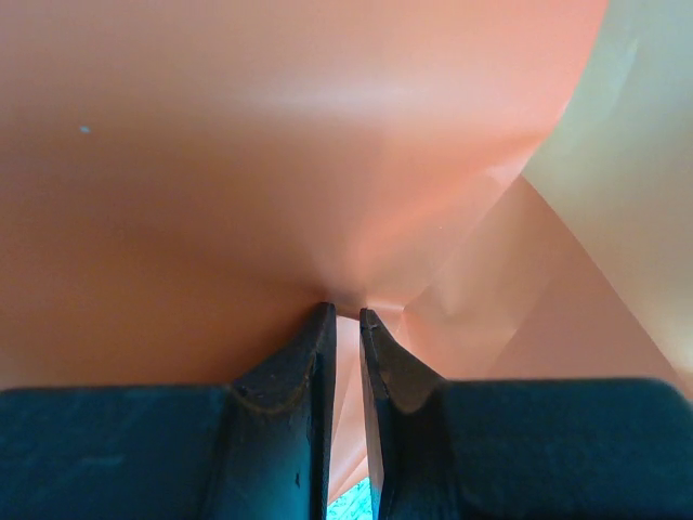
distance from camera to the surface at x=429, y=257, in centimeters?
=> roughly 18.6 cm
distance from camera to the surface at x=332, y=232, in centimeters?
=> roughly 15.3 cm
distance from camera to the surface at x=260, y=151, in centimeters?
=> roughly 12.9 cm
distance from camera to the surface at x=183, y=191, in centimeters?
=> roughly 12.2 cm
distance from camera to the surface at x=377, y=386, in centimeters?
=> roughly 7.9 cm
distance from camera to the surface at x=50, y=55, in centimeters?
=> roughly 9.6 cm
